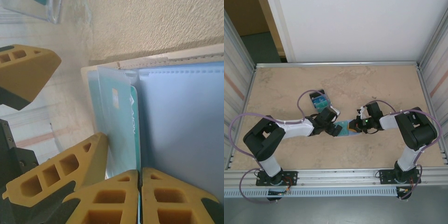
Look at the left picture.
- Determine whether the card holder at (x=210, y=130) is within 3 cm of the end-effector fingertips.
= nope
